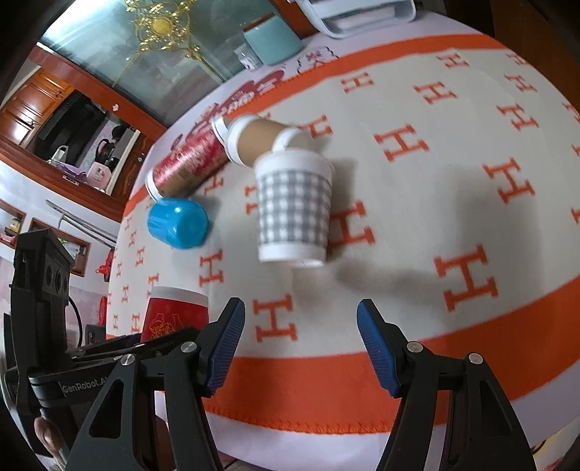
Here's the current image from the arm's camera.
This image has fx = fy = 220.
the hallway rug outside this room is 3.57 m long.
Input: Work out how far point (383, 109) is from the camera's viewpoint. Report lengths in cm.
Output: 22 centimetres
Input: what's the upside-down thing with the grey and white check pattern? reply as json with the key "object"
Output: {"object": "paper cup"}
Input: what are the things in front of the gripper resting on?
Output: a table with a patterned tablecloth
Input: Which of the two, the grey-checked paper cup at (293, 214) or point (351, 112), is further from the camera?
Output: point (351, 112)
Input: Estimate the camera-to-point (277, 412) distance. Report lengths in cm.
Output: 17 centimetres
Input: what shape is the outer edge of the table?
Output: rounded, like a circle or oval
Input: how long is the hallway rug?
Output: the hallway rug is 3.57 m long.
